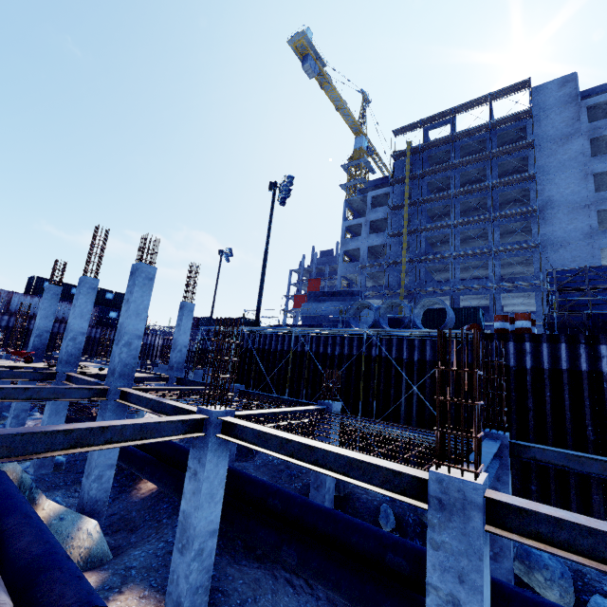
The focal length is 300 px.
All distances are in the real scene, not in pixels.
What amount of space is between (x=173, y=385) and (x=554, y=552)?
16.4 meters

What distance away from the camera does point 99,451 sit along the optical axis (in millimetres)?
9117

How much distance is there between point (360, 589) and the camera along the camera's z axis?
5934 mm

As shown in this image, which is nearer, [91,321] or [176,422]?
[176,422]

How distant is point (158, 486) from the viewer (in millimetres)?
10281

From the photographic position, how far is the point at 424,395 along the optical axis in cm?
1295

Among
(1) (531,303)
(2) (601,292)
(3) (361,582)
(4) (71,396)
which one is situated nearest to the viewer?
(3) (361,582)

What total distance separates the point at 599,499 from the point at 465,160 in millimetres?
37749

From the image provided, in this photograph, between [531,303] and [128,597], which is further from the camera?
[531,303]

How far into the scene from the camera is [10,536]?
5465mm

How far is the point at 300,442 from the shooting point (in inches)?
207

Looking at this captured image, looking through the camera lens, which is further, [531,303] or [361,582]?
[531,303]

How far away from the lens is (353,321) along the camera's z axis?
1691 centimetres

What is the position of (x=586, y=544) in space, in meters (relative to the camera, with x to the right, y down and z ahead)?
(2.96, 2.52, 3.17)

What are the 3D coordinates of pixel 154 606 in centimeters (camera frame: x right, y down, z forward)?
(-308, 626, 627)

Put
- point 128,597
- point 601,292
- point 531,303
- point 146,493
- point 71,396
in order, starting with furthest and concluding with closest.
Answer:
point 531,303
point 146,493
point 601,292
point 71,396
point 128,597

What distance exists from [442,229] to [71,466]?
40342mm

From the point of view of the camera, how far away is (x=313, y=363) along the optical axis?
16531mm

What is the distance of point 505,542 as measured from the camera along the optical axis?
7.06 metres

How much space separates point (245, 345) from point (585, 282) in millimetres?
17120

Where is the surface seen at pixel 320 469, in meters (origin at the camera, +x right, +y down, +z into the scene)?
(0.28, 2.76, 5.06)

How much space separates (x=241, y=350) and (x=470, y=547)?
58.2ft

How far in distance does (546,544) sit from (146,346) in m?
43.2
